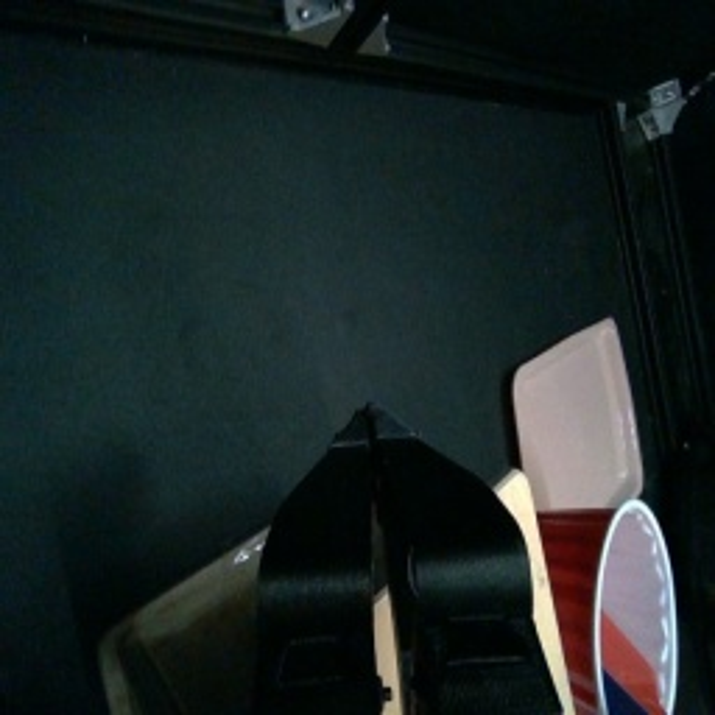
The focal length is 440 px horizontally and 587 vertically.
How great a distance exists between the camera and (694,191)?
23.12 inches

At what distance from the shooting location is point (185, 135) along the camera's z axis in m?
0.223

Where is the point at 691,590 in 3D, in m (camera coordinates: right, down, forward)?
(0.395, 0.207, 0.511)

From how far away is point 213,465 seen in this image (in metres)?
0.219

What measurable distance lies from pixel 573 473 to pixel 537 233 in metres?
0.180

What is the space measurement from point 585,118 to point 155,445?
1.805 feet

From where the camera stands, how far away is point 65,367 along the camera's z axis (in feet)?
0.601

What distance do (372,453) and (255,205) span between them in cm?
16.0

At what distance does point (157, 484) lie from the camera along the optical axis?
202mm

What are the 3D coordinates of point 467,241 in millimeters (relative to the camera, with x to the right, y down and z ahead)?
(92, -72, 363)

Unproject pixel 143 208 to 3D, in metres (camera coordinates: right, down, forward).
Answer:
(-0.102, -0.054, 0.207)

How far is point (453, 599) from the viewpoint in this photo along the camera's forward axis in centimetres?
7.1

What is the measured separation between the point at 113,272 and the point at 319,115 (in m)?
0.147

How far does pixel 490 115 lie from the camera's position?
40.0 centimetres

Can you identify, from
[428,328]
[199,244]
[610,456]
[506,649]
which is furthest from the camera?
[610,456]

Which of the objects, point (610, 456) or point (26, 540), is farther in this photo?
point (610, 456)

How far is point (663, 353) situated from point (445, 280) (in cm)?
40.1

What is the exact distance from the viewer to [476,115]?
0.386 metres

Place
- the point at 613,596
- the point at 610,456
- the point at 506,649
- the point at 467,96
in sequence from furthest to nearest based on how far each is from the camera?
the point at 610,456 → the point at 467,96 → the point at 613,596 → the point at 506,649

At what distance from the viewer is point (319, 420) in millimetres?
260

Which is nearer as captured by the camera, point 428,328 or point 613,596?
point 613,596

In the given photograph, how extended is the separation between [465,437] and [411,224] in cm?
12.9

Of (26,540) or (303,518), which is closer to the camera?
(303,518)
